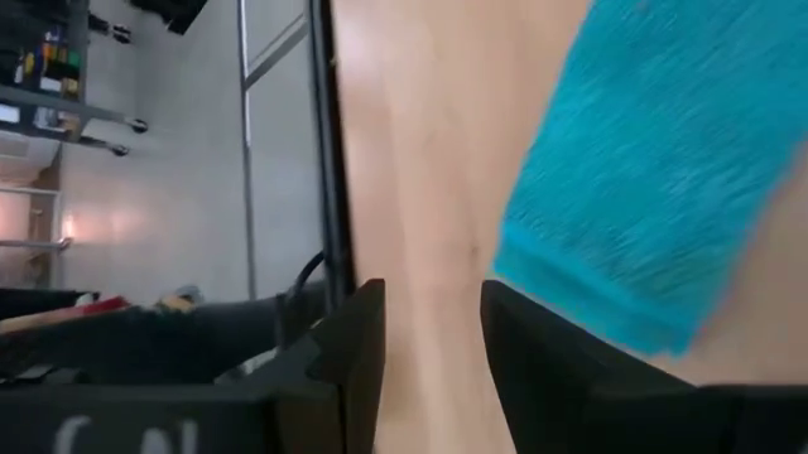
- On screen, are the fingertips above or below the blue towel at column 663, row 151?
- below
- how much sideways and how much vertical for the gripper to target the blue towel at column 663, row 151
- 7.6 centimeters right, then 3.1 centimeters up
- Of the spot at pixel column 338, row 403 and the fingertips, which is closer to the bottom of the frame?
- the spot at pixel column 338, row 403
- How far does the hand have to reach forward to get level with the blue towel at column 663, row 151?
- 4.2 centimeters
